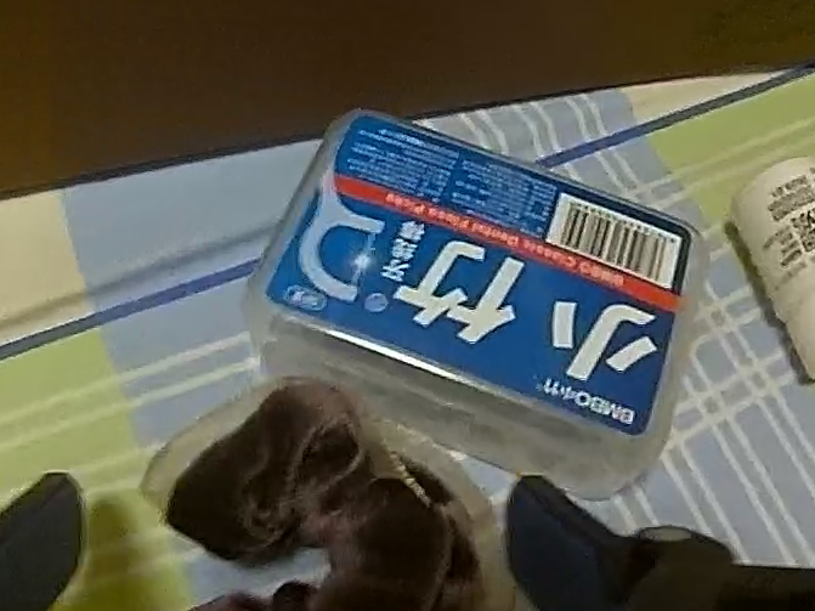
If the photo were cut vertically halfway between the white bottle at column 797, row 228 and the blue label at column 501, row 272, would the blue label at column 501, row 272 be on the left or right piece?
Answer:
left
Shove the blue label at column 501, row 272 toward the white bottle at column 797, row 228: does it go right or left in this picture?
Answer:
right
